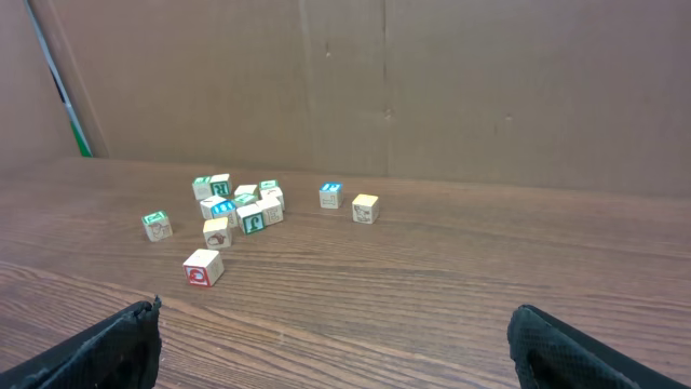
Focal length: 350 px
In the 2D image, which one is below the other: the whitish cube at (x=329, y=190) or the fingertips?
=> The fingertips
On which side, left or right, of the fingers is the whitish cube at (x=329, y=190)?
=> left
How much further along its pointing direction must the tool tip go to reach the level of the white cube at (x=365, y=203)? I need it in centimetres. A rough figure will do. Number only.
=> 37
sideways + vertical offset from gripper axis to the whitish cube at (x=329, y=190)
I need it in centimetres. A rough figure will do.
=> 2 to the left; 15 down
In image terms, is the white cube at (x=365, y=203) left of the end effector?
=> No
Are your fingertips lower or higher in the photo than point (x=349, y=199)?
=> Lower
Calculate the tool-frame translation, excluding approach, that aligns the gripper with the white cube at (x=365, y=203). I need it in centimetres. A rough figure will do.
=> 3 to the right; 15 down
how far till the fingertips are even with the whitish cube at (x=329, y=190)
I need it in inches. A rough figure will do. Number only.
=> 17
